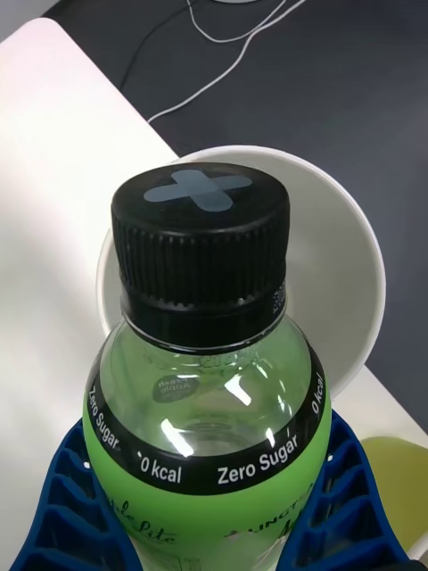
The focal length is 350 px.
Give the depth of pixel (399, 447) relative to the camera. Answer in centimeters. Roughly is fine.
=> 41 centimeters
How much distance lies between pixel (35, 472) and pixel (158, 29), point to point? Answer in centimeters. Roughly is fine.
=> 160 centimeters
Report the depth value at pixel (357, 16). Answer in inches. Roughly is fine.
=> 52 inches
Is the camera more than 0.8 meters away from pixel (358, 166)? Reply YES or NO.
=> YES
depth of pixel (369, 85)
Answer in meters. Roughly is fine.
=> 1.28 meters
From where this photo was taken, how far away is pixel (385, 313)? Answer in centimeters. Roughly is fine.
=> 113 centimeters
